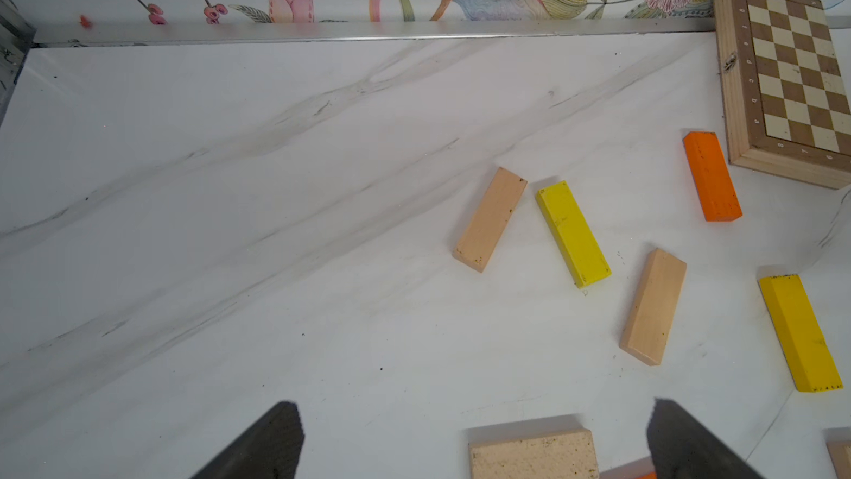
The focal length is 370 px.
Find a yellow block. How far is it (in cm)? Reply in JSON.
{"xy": [816, 377], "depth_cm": 29.3}
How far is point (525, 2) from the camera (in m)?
0.439
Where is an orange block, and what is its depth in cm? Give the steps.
Position in the image: (718, 201)
Endpoints: (698, 132), (725, 221)
Apparent size = sqrt((725 - 698)^2 + (221 - 132)^2) = 93 px
True size ≈ 9.0 cm
Distance from the camera = focal length * true size / apparent size = 370 * 9.0 / 93 = 35.8 cm
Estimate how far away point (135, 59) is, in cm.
35.1
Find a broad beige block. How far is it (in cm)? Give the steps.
Position in the image: (548, 461)
Endpoints: (471, 472), (595, 454)
Apparent size = sqrt((595 - 471)^2 + (472 - 454)^2) = 125 px
True size ≈ 8.8 cm
Distance from the camera = focal length * true size / apparent size = 370 * 8.8 / 125 = 26.0 cm
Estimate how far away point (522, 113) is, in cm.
37.8
